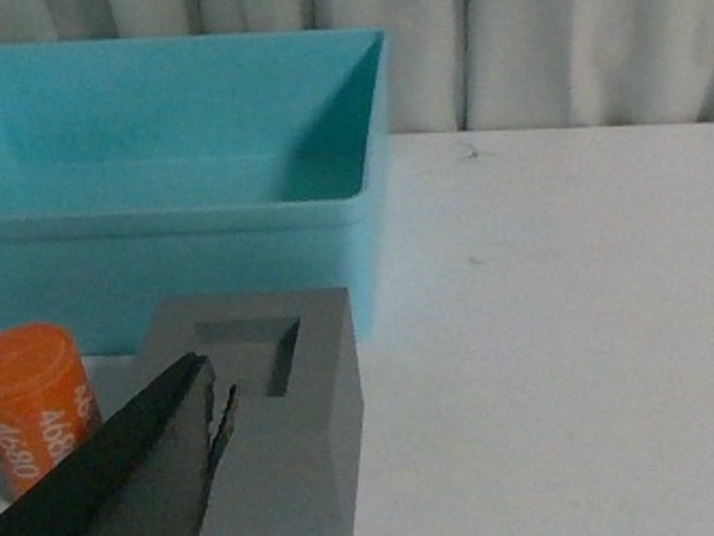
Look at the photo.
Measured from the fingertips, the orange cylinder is thirty-two centimetres away.
